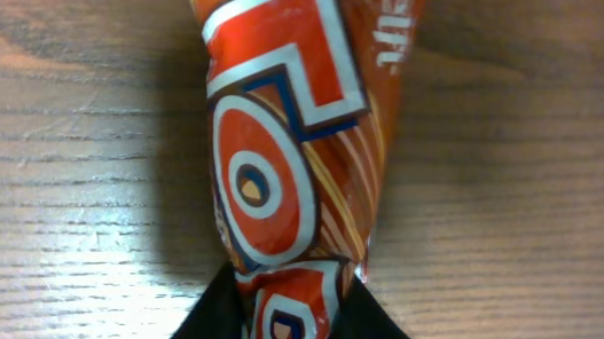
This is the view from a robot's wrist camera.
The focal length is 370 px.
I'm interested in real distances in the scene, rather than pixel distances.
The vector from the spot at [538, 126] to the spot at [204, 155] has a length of 8 centimetres.
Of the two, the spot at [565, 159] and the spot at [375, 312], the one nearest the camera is the spot at [375, 312].
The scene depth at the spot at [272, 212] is 7 centimetres.
